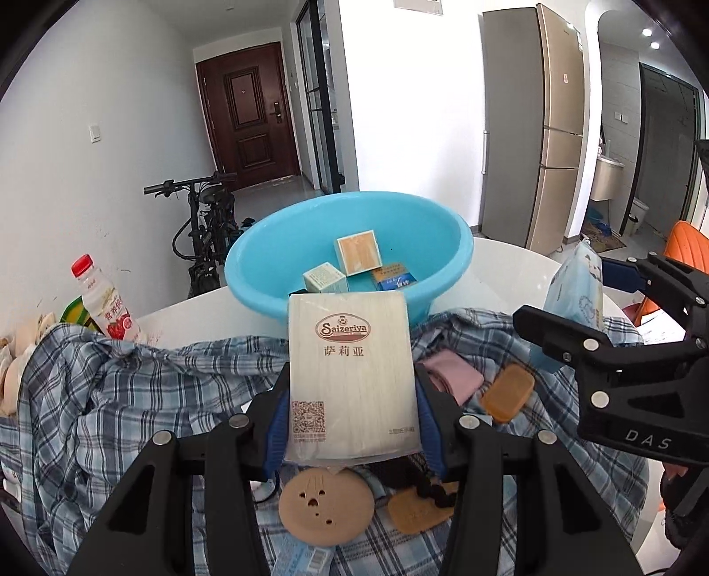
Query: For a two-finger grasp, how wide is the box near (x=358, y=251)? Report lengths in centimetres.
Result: 6.3 centimetres.
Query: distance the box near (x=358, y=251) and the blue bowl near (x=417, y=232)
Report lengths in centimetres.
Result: 9.5 centimetres.
